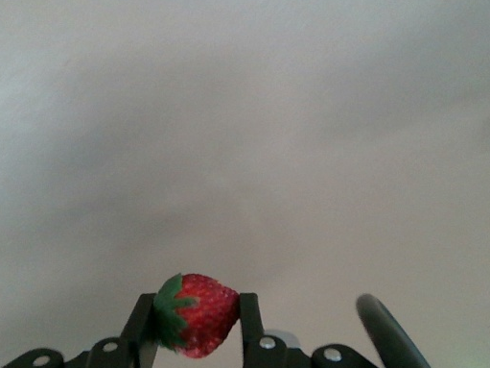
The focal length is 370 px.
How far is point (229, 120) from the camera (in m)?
0.296
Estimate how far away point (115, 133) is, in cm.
29.8
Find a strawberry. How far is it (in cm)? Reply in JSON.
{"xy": [196, 308], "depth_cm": 13.8}
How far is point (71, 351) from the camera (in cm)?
39.1
